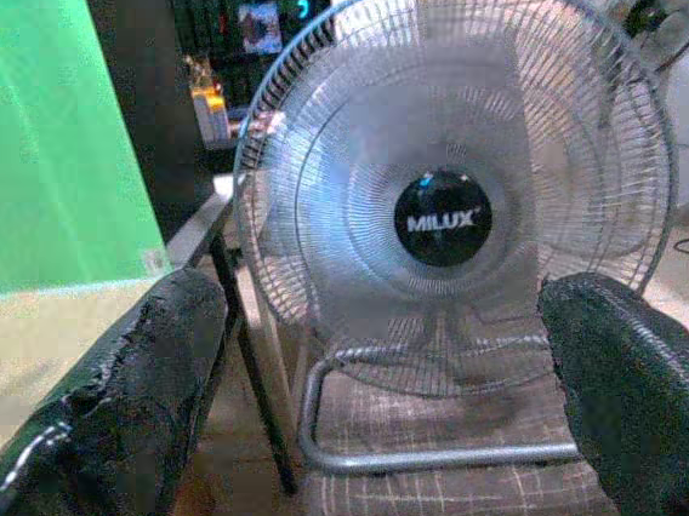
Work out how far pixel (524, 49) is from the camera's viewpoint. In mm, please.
422 mm

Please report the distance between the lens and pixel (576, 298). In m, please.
0.087 m

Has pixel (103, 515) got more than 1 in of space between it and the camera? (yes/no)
yes

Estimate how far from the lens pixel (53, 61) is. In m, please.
0.464 m

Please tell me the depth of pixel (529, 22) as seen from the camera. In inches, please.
16.4 in

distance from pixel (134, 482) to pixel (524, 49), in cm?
45.3 cm

